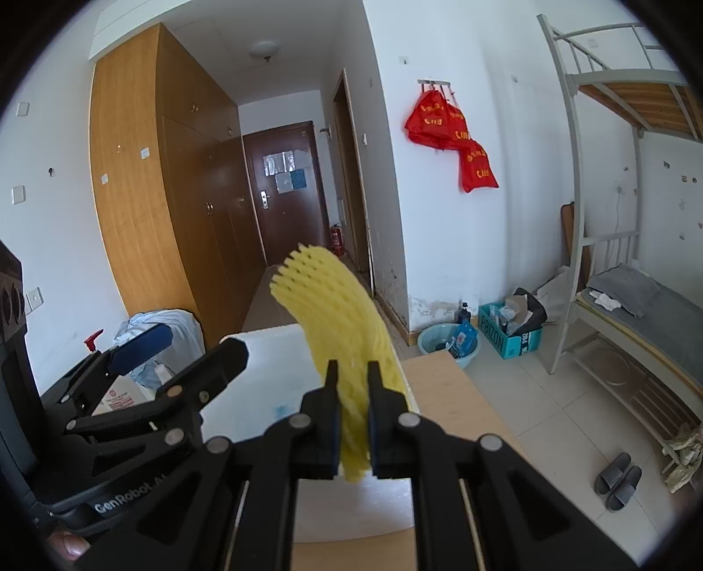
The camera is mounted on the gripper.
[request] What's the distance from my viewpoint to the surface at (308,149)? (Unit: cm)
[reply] 337.2 centimeters.
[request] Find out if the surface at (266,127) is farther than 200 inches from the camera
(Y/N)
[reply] N.
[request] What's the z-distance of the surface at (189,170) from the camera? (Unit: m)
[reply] 1.476 meters.
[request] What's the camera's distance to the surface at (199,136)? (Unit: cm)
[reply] 163.4 centimeters.
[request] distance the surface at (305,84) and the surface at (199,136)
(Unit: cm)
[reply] 201.0 centimeters.
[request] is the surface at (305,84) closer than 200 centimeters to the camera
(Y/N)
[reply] N.
